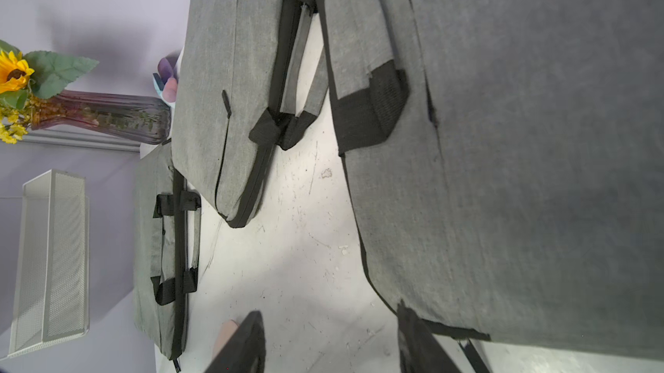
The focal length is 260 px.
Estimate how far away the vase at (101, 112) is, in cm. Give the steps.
Actual size ≈ 7.3 cm
Edges: (99, 131), (104, 94)
Apparent size = √((104 - 99)² + (131 - 94)²) = 37 px
Depth = focal length × actual size / apparent size = 260 × 7.3 / 37 = 51.3 cm
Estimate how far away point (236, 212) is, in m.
0.319
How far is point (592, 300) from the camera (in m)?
0.110
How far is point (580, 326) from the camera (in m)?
0.115
